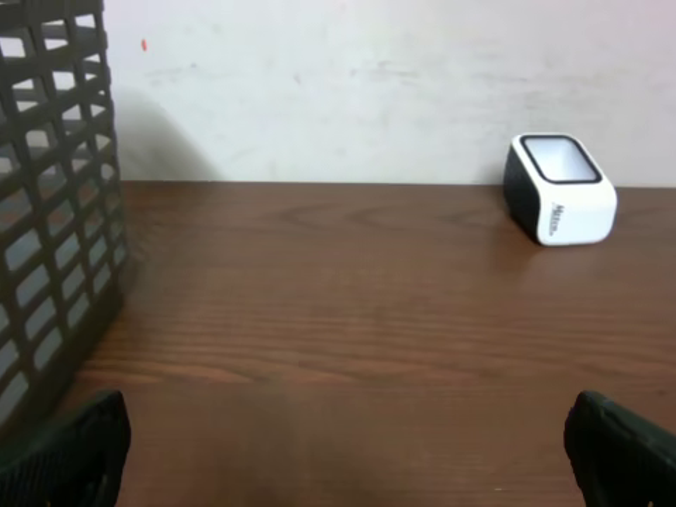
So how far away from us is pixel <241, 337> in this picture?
About 36.2 centimetres.
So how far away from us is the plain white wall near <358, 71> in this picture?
About 54.6 centimetres.
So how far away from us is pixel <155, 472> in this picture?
About 26.6 centimetres.
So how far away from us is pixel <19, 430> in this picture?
About 25.4 centimetres.
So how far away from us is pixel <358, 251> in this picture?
About 46.9 centimetres.
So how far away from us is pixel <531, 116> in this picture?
About 58.0 centimetres.
